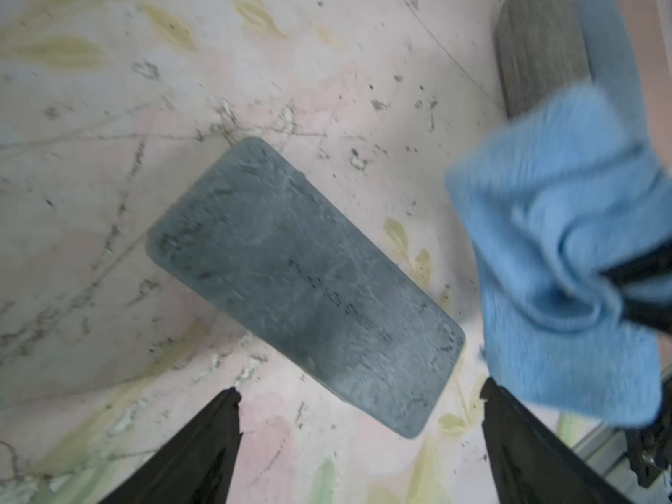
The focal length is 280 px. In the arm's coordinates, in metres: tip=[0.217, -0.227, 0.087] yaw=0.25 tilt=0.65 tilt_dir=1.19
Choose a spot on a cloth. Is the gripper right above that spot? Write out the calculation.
Cloth: pixel (565, 196)
Going straight down, the gripper lands at: (327, 365)
Gap right in the picture ~ 0.075 m
Gap up in the picture ~ 0.068 m
Picture right, in the arm's axes = (cos(yaw), sin(yaw)) = (cos(0.25), sin(0.25)) = (0.969, 0.247)
Picture up, in the arm's axes = (-sin(yaw), cos(yaw)) = (-0.247, 0.969)
Move = gap right * picture right + gap up * picture up = 0.075 * (0.969, 0.247) + 0.068 * (-0.247, 0.969) = (0.056, 0.084) m
Target = tip + move = (0.217, -0.227) + (0.056, 0.084) = (0.273, -0.143) m
Length of the move = sqrt(0.056**2 + 0.084**2) = 0.101 m
Lined up (within 0.02 m)? 0.101 >= 0.02, so no
